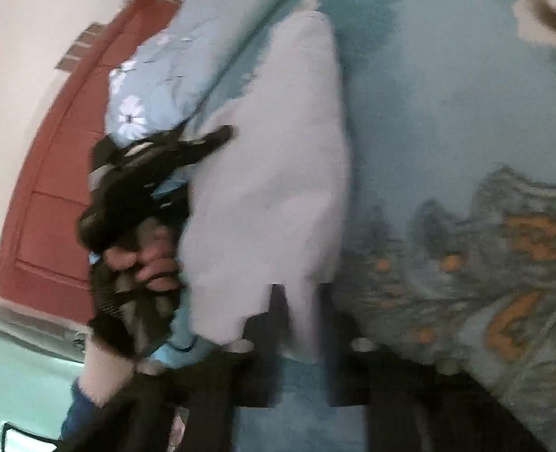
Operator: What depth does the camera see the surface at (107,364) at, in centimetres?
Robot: That's 19.8 centimetres.
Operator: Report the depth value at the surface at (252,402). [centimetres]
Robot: 7.5 centimetres from the camera.
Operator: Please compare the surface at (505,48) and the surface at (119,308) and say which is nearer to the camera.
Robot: The nearer one is the surface at (505,48).
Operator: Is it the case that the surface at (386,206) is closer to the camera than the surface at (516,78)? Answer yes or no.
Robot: no
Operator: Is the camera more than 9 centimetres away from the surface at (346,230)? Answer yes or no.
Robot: yes
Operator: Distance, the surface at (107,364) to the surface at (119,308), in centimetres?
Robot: ~6.1 centimetres
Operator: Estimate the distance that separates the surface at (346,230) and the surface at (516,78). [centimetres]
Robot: Straight line: 11.6 centimetres.
